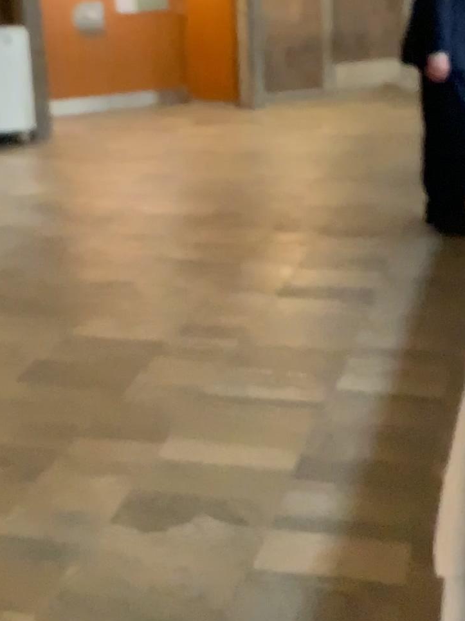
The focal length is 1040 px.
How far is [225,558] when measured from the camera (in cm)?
276

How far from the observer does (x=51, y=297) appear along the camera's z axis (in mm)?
4868

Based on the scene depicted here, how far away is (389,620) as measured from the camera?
2.46 metres

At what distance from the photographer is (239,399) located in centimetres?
372

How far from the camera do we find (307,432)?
135 inches

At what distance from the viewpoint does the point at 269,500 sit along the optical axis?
3032mm

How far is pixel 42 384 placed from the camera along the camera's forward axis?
3.91 meters

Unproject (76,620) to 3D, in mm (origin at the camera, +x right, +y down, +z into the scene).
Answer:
(-375, 743, 2529)

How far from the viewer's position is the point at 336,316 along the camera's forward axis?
14.7ft

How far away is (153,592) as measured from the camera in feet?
8.63
